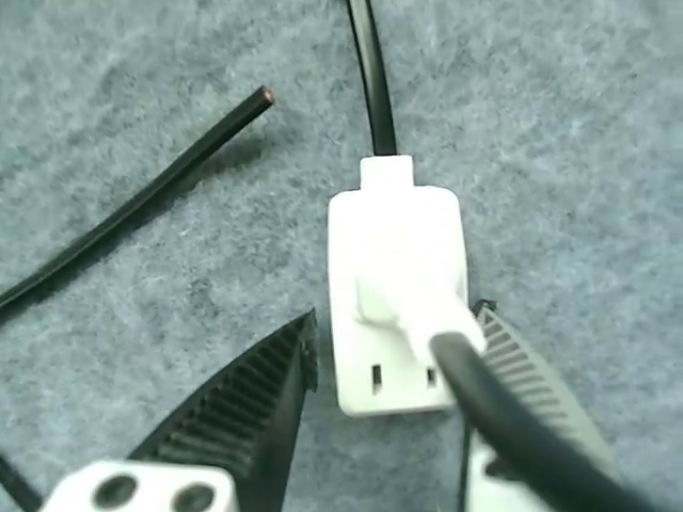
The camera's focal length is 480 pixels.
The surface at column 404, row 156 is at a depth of 105 mm.
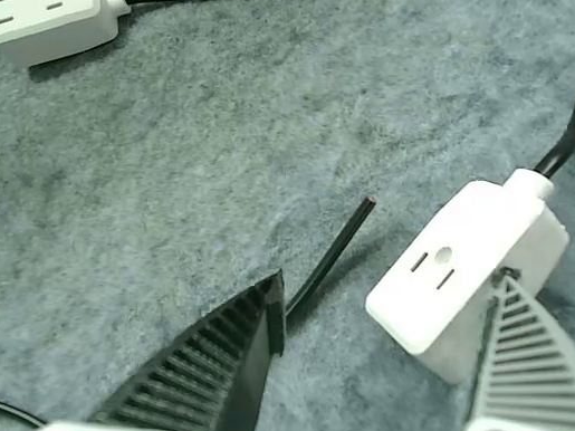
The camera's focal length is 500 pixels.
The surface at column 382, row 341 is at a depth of 149 mm.
